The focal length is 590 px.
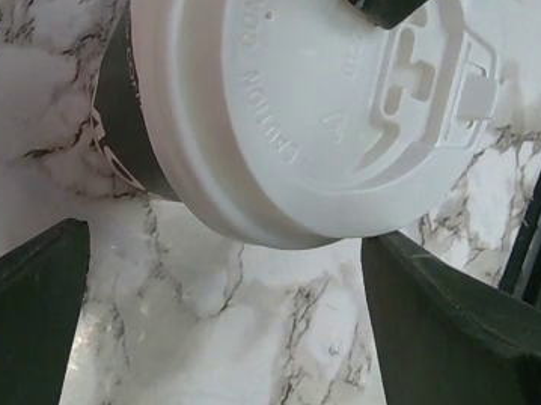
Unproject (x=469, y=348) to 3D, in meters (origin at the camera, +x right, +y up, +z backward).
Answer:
(0.027, -0.020, -0.083)

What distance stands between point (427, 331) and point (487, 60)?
0.239 feet

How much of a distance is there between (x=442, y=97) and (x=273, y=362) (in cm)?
16.0

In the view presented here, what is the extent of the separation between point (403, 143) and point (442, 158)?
12 mm

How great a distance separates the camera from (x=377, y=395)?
0.955 ft

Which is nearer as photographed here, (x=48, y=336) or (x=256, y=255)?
(x=48, y=336)

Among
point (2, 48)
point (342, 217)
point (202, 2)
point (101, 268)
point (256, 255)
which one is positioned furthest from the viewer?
point (256, 255)

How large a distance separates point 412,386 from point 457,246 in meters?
0.218

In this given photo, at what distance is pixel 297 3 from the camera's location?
11.1 cm

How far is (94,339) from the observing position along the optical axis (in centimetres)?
21.9

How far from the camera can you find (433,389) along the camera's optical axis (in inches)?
3.89

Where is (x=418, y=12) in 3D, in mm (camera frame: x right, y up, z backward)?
(33, 42, -129)

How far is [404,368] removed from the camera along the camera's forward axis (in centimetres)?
11.6

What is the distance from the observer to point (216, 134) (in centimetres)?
10.8

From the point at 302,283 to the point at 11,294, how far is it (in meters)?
0.176

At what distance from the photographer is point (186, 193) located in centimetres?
11.7

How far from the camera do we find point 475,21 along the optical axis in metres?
0.138

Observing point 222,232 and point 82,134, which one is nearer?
point 222,232

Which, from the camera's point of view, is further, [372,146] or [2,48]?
[2,48]

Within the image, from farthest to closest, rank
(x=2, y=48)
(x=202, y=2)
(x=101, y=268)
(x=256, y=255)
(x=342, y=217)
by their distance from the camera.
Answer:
(x=256, y=255) > (x=101, y=268) > (x=2, y=48) > (x=342, y=217) > (x=202, y=2)

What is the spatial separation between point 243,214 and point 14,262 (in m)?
0.045

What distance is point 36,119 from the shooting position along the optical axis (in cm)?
20.6

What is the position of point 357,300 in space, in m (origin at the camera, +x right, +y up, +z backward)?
(0.041, -0.046, -0.283)
